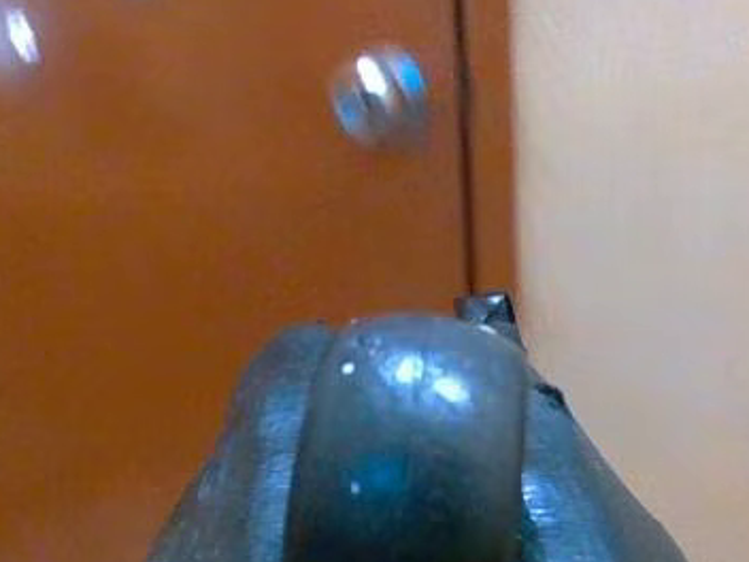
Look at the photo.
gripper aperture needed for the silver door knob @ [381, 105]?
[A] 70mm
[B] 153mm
[A] 70mm
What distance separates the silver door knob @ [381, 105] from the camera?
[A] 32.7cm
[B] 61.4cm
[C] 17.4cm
[B] 61.4cm
